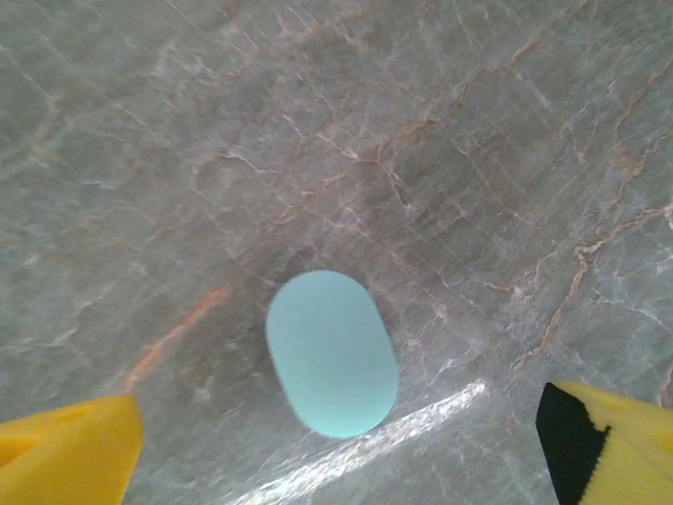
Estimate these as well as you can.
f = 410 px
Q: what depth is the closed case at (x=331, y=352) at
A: Roughly 145 mm
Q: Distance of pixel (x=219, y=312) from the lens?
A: Roughly 162 mm
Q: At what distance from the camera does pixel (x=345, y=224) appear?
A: Roughly 169 mm
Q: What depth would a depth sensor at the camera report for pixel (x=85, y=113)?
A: Roughly 159 mm
